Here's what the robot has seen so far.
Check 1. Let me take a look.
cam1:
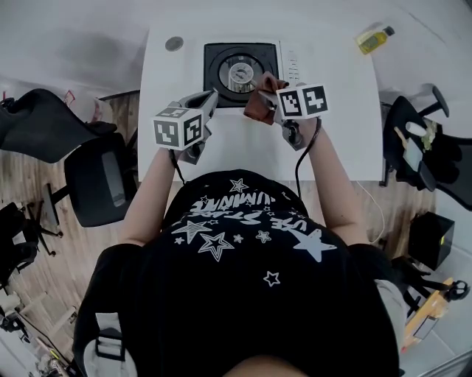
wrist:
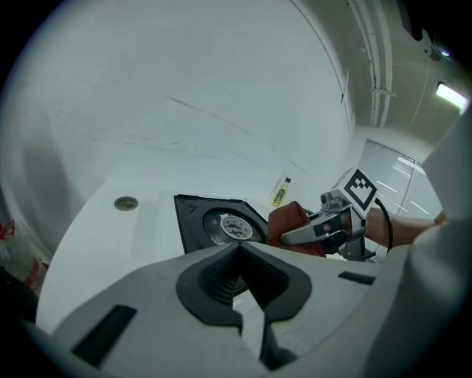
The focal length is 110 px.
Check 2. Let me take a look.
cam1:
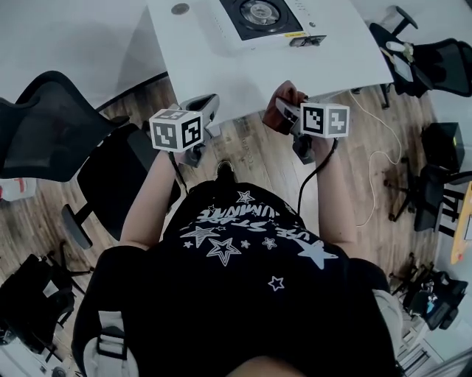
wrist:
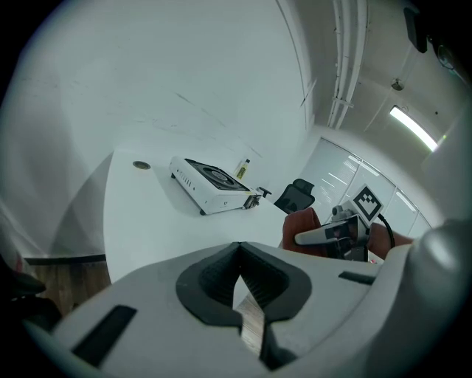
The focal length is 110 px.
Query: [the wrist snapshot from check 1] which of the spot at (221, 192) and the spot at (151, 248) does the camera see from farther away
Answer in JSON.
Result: {"result": "spot at (221, 192)"}
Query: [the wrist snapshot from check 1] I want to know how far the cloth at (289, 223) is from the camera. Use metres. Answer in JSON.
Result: {"result_m": 0.185}
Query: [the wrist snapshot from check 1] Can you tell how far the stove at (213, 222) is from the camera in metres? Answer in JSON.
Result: {"result_m": 0.209}
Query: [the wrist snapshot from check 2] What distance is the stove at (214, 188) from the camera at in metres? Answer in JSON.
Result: {"result_m": 0.295}
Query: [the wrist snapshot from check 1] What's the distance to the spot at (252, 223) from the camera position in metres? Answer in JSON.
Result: {"result_m": 0.263}
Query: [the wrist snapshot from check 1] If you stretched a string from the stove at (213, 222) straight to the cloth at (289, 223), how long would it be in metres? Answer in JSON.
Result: {"result_m": 0.142}
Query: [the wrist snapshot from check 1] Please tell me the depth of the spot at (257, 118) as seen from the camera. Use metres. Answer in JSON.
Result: {"result_m": 0.435}
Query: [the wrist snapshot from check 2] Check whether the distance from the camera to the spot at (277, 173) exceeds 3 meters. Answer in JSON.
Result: {"result": false}
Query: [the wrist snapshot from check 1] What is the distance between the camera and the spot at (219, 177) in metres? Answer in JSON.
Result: {"result_m": 0.475}
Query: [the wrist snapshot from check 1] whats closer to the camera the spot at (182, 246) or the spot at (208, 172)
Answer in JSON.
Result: {"result": "spot at (182, 246)"}
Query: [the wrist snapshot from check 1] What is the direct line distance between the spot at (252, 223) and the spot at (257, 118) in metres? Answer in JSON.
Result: {"result_m": 0.434}
